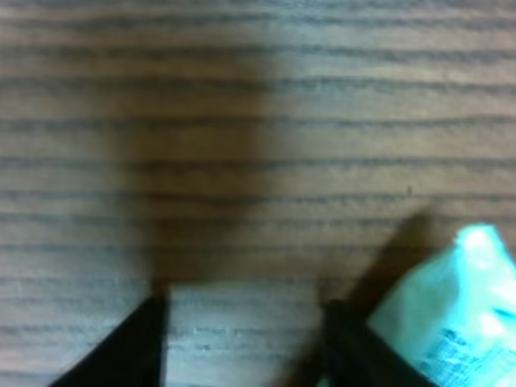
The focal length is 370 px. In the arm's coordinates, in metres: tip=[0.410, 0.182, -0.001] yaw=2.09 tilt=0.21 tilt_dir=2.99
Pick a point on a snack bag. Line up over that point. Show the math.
Snack bag: at (461, 319)
Spot straight below the gripper: (250, 304)
Error right in the picture ≈ 0.049 m
Error up in the picture ≈ 0.004 m
Picture right, in the arm's axes = (cos(yaw), sin(yaw)) = (cos(2.09), sin(2.09)) = (-0.496, 0.868)
Picture up, in the arm's axes = (-sin(yaw), cos(yaw)) = (-0.868, -0.496)
Move = error right × picture right + error up × picture up = 0.049 × (-0.496, 0.868) + 0.004 × (-0.868, -0.496) = (-0.028, 0.041) m
Goal = tip + move = (0.410, 0.182) + (-0.028, 0.041) = (0.382, 0.223) m
Distance to move = √((-0.028)² + 0.041²) = 0.050 m
Lined up to begin with (within 0.02 m)? 0.050 ≥ 0.02, so no
